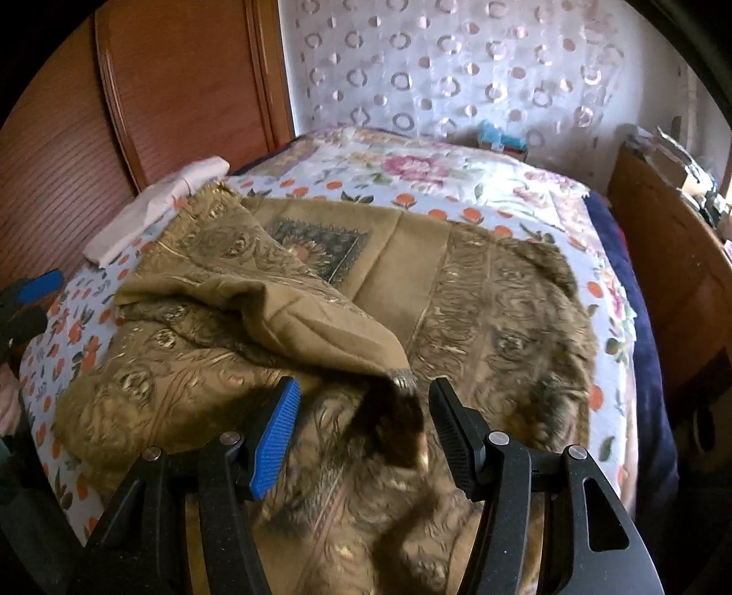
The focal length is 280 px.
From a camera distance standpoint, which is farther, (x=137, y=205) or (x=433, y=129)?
(x=433, y=129)

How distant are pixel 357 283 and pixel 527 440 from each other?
151mm

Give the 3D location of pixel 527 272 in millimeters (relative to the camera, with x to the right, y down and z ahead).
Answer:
(126, -31, 193)

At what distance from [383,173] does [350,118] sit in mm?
1205

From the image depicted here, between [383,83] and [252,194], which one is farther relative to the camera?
[383,83]

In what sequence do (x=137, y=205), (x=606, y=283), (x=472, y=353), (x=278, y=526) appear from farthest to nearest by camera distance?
(x=137, y=205) > (x=606, y=283) > (x=472, y=353) > (x=278, y=526)

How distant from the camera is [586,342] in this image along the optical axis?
14.3 cm

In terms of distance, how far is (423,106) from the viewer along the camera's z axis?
1.43m

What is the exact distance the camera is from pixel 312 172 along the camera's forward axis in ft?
2.90

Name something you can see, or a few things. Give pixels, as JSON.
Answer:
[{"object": "wooden panel", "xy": [174, 91]}]

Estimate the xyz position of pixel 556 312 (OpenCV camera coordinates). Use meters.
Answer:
(0.131, 0.000, 0.162)

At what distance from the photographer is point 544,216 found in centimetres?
70.1

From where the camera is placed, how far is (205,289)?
0.16 m

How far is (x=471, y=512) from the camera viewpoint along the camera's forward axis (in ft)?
0.34

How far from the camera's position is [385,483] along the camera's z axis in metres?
0.12

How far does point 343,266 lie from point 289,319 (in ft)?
0.31

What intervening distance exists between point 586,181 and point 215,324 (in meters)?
2.10

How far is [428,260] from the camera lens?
211 mm
